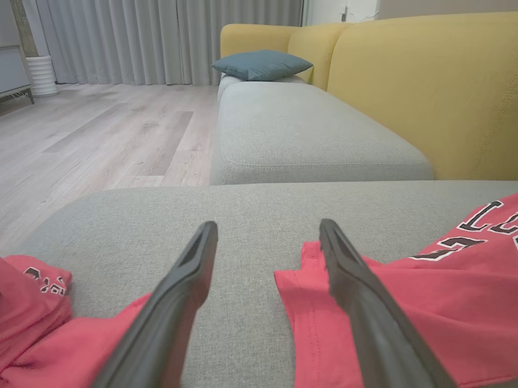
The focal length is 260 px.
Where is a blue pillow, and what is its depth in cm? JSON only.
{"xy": [261, 63], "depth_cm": 155.0}
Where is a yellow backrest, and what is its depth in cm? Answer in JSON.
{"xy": [461, 91], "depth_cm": 62.6}
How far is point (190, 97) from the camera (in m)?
2.758
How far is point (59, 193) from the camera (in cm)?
107.4
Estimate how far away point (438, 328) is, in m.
0.172
